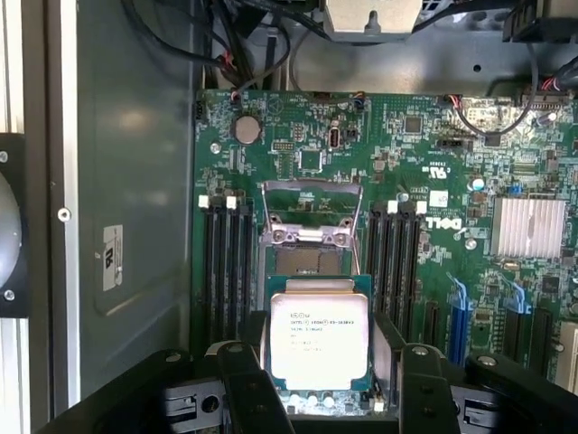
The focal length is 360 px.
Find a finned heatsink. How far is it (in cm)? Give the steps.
Position in the image: (528, 225)
Edges: (493, 226), (562, 230)
Span in pixels = sqrt((562 - 493)^2 + (230 - 226)^2) = 69 px
Physical span: about 4.6 cm
Depth = focal length * physical span / span in pixels = 360 * 4.6 / 69 = 24.0 cm
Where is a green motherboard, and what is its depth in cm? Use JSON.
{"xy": [470, 187], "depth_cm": 25.8}
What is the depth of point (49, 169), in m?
0.123
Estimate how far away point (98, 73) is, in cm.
14.7
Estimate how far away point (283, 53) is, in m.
0.275
